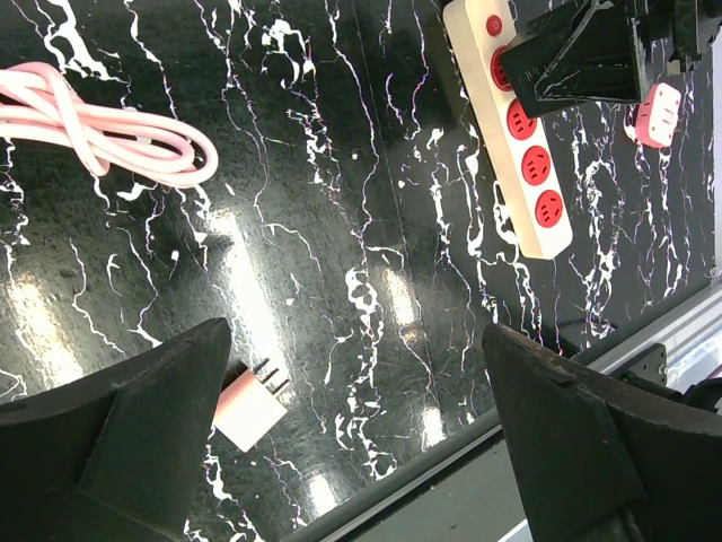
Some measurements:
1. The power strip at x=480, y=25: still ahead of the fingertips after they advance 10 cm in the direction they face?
yes
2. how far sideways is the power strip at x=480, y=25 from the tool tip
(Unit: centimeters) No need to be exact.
right: 9 cm
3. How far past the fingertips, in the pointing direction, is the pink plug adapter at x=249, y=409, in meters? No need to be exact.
~0.05 m
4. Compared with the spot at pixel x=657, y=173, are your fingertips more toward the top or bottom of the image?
bottom
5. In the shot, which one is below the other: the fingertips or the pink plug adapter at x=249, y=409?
the pink plug adapter at x=249, y=409
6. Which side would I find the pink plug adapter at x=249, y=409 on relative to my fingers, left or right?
left
